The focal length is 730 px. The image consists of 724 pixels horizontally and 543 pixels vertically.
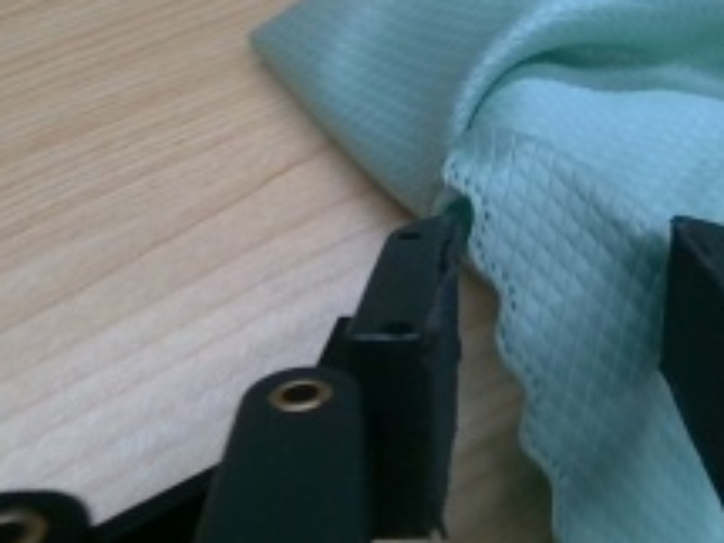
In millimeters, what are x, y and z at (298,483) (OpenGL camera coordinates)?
(-5, -17, -61)

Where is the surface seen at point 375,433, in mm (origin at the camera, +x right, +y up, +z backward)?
(2, -17, -78)

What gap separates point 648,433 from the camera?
9.8cm

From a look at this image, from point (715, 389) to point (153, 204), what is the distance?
121 millimetres

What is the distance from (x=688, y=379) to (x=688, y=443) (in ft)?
0.056

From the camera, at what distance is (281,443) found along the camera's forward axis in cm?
6.6

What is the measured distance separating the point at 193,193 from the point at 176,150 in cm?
1.3

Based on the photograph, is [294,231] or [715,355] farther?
[294,231]

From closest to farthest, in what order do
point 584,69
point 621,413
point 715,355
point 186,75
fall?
point 715,355 < point 621,413 < point 584,69 < point 186,75

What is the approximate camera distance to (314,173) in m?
0.163

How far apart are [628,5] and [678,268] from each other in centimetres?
6.3

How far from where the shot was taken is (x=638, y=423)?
3.86 inches

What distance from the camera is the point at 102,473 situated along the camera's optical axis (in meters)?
0.137

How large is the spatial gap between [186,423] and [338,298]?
0.116ft

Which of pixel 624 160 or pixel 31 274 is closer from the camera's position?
pixel 624 160

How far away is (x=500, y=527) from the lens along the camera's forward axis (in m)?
0.126

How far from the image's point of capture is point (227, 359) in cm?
14.5

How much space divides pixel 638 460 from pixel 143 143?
0.124 meters

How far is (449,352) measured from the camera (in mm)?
87

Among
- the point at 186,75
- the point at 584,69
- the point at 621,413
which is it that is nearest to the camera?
the point at 621,413

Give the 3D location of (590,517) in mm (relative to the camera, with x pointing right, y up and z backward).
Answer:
(31, -34, -98)

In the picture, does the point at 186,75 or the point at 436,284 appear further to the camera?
the point at 186,75

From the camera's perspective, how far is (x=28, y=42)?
0.186 meters
